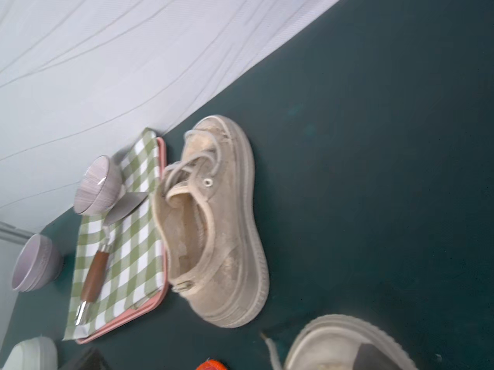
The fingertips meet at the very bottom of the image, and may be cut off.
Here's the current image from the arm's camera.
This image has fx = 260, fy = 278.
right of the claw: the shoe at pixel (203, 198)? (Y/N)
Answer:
N.
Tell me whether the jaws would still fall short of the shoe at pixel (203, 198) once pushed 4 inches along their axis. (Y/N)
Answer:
Y.
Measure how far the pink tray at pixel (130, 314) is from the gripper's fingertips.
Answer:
About 11.4 inches.
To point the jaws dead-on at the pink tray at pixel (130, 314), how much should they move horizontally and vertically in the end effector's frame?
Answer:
Left by 4.8 inches, down by 7.0 inches.
